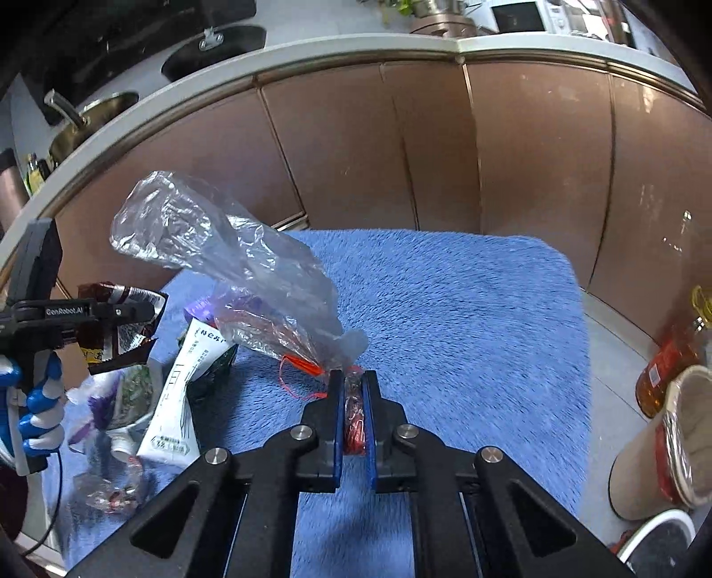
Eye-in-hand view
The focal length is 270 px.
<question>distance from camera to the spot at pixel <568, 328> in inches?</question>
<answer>6.3</answer>
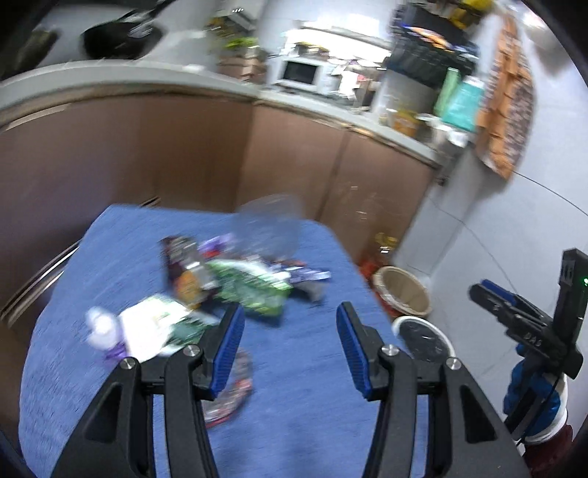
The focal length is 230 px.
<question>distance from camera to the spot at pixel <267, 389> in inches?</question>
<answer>9.0</answer>
